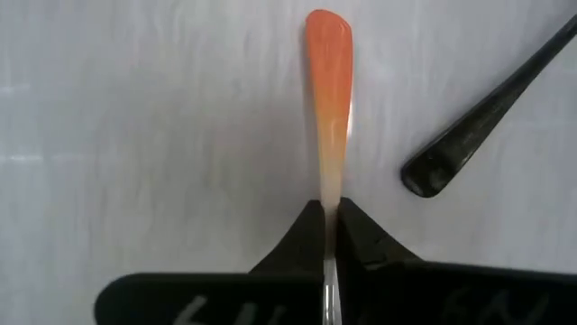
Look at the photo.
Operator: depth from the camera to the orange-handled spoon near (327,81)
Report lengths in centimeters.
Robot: 10 cm.
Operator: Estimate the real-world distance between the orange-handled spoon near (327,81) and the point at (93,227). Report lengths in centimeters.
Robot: 10 cm.
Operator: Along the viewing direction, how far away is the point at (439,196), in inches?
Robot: 4 in.
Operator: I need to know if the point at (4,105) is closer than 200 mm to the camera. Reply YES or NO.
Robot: YES.
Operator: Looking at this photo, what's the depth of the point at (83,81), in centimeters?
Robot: 10 cm.
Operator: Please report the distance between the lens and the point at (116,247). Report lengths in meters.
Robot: 0.11 m.
